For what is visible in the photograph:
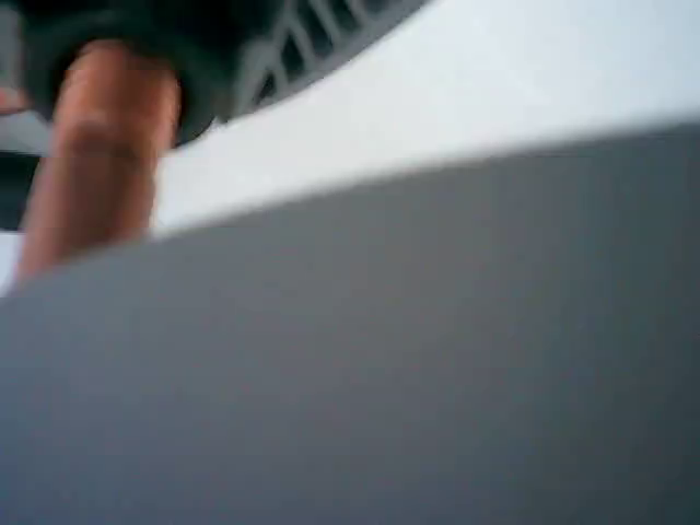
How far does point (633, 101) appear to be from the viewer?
36.8 centimetres

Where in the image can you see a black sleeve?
[207,67]
